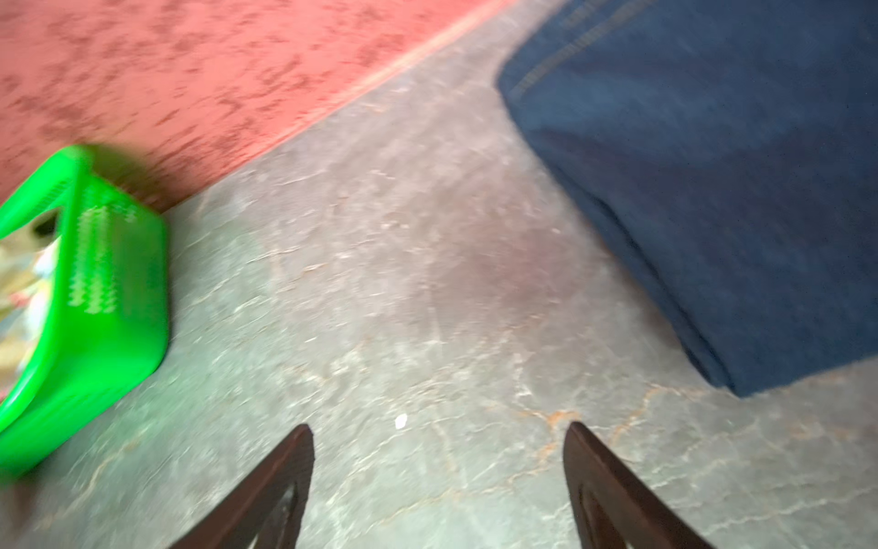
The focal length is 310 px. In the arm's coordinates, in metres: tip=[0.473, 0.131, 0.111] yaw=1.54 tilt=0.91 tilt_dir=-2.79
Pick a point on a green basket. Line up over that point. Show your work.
Green basket: pixel (102, 346)
Spot straight below the gripper: (502, 418)
Error right in the picture ≈ -0.316 m
Error up in the picture ≈ 0.046 m
Picture right, in the arm's axes = (cos(yaw), sin(yaw)) = (cos(1.54), sin(1.54)) = (0.031, 1.000)
Picture up, in the arm's axes = (-sin(yaw), cos(yaw)) = (-1.000, 0.031)
Move = error right * picture right + error up * picture up = -0.316 * (0.031, 1.000) + 0.046 * (-1.000, 0.031) = (-0.056, -0.315) m
New position = tip + move = (0.473, 0.131) + (-0.056, -0.315) = (0.417, -0.184) m
Length of the move = sqrt((-0.056)^2 + (-0.315)^2) = 0.320 m
Lined up before the move (within 0.02 m)? 0.320 >= 0.02, so no
